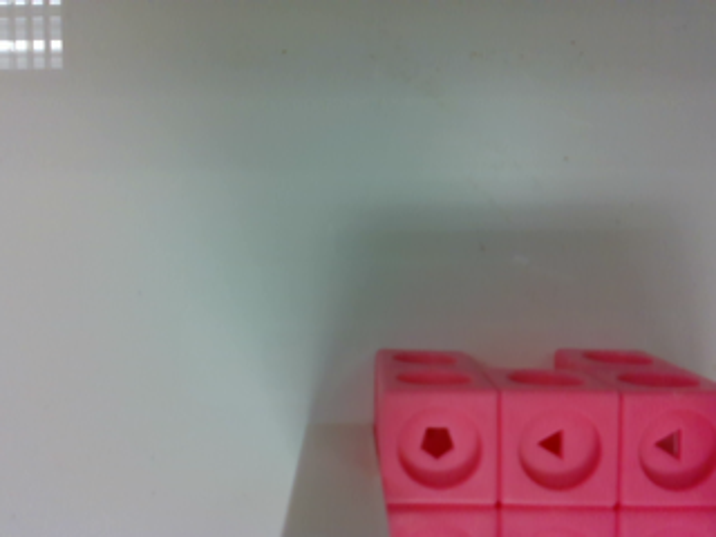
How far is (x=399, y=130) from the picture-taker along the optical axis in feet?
0.477

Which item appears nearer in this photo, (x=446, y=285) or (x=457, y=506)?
(x=457, y=506)

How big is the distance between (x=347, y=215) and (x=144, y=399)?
5.8 centimetres

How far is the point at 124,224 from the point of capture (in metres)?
0.145

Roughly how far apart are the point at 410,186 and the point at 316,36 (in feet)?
0.121

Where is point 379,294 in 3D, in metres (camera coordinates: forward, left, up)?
(0.147, -0.004, -0.006)

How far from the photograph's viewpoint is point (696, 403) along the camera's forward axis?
0.109m

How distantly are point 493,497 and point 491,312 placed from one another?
4.7cm

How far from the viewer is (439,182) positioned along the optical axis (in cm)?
14.6

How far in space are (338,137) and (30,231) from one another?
6.8 centimetres

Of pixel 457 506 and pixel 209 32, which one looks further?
pixel 209 32

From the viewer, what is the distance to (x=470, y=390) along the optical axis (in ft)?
0.355

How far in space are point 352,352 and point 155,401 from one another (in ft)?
0.142

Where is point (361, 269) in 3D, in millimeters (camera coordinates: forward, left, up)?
(147, 0, -1)

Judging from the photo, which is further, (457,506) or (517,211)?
(517,211)

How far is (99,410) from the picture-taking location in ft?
0.482

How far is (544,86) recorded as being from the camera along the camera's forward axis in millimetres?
145

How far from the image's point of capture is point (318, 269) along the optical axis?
0.146 metres

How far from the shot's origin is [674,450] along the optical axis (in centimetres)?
11.0

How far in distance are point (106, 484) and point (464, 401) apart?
8.5cm

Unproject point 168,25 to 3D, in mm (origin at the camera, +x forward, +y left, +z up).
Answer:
(144, 40, 50)
